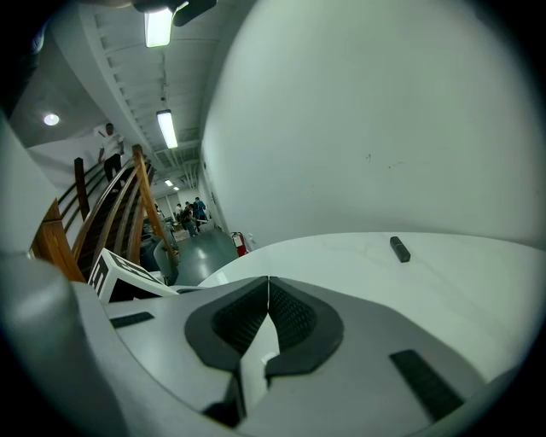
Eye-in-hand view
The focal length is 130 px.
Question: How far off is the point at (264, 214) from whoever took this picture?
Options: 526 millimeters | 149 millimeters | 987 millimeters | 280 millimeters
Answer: 987 millimeters

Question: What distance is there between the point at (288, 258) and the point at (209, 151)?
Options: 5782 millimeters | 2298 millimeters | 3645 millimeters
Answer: 2298 millimeters

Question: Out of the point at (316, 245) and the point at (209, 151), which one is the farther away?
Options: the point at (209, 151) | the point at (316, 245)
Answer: the point at (209, 151)

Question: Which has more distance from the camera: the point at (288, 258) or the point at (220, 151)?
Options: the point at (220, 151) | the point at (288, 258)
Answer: the point at (220, 151)

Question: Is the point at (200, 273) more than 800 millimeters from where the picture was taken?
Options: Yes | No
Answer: Yes

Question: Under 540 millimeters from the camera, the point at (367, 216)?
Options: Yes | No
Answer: Yes

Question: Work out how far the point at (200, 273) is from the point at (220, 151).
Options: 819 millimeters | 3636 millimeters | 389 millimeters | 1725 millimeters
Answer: 1725 millimeters

